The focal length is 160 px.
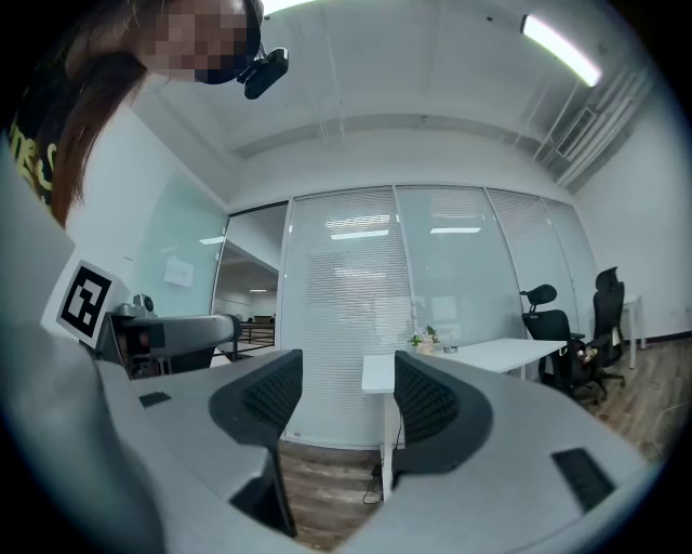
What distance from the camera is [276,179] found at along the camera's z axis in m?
1.761

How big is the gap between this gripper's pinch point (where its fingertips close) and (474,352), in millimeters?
1168

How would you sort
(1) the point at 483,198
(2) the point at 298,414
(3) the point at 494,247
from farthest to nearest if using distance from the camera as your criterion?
1. (1) the point at 483,198
2. (3) the point at 494,247
3. (2) the point at 298,414

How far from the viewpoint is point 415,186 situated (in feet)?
4.907

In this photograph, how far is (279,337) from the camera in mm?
1230

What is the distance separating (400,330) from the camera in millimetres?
1150

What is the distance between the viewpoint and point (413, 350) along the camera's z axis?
109.6cm

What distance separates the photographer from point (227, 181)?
1.923m

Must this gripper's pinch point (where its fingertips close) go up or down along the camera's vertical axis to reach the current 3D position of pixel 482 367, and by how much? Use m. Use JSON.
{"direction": "down", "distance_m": 0.370}

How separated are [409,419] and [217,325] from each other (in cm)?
15.5

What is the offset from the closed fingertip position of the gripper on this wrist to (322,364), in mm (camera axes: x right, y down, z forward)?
(-183, 635, 1029)

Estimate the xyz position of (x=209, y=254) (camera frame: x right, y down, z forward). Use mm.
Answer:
(-1499, -205, 1440)

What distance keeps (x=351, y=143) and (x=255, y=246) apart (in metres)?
1.797

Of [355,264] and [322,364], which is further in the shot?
[355,264]

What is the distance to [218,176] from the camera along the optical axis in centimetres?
178.2

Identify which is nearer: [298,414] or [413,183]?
[298,414]

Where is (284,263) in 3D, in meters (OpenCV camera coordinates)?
(-0.569, -0.093, 1.415)

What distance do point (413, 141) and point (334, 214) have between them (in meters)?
1.520

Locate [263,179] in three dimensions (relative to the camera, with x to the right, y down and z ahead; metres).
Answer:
(-1.098, -1.232, 1.800)

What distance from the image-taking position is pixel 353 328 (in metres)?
1.196

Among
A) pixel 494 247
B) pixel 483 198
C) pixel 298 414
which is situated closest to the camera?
pixel 298 414

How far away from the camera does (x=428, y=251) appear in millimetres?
1290

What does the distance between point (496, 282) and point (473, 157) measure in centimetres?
166.4

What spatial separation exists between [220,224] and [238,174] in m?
0.971

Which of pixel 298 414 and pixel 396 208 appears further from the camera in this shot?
pixel 396 208

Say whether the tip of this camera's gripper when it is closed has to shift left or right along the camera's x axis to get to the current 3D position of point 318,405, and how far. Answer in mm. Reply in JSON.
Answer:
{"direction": "left", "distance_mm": 219}

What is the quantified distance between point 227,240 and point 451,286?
7.995 feet
